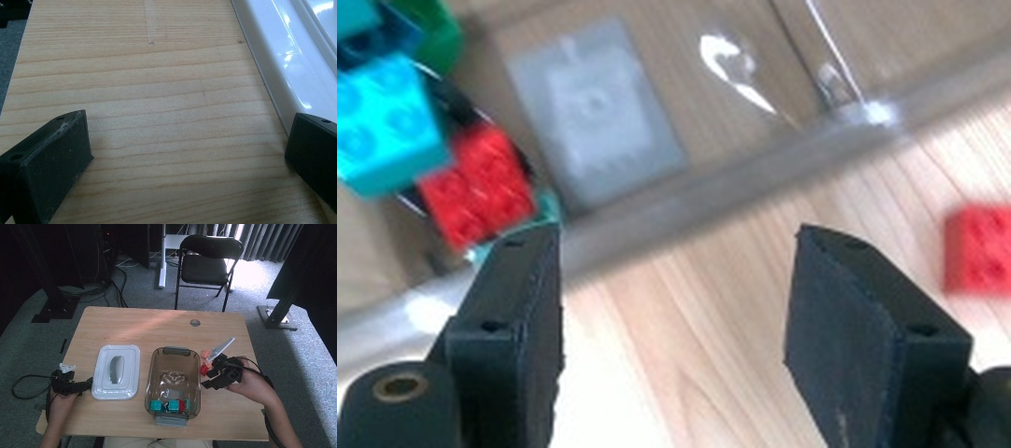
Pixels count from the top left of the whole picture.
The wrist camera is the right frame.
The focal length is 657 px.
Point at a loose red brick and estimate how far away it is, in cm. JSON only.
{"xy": [1002, 250], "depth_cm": 22.5}
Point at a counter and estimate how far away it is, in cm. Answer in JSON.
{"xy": [696, 431], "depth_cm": 24.2}
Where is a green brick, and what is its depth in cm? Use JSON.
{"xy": [425, 23], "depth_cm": 24.9}
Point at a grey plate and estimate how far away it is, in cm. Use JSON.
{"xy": [593, 113], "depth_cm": 26.4}
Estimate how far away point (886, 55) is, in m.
0.260
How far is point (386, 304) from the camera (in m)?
0.126
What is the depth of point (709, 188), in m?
0.129
